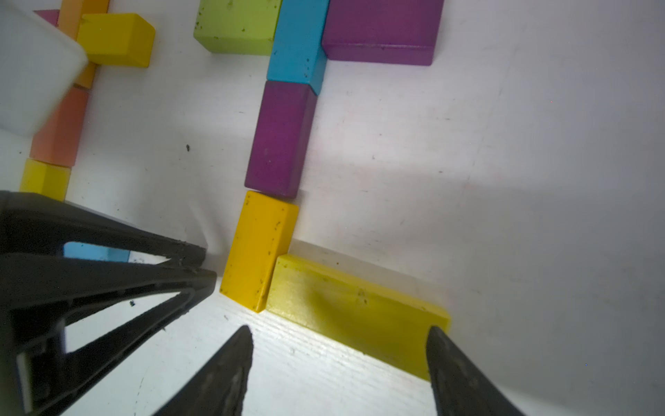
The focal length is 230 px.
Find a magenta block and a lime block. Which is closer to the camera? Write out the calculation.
Magenta block: pixel (381, 30), depth ≈ 11.8 cm
Lime block: pixel (237, 27), depth ≈ 14.2 cm
Comparison: 11.8 < 14.2
Closer to the camera: magenta block
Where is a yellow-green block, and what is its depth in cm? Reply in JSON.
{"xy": [356, 317], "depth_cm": 11.6}
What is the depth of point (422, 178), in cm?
12.2
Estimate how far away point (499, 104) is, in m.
0.115
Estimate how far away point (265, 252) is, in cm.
13.0
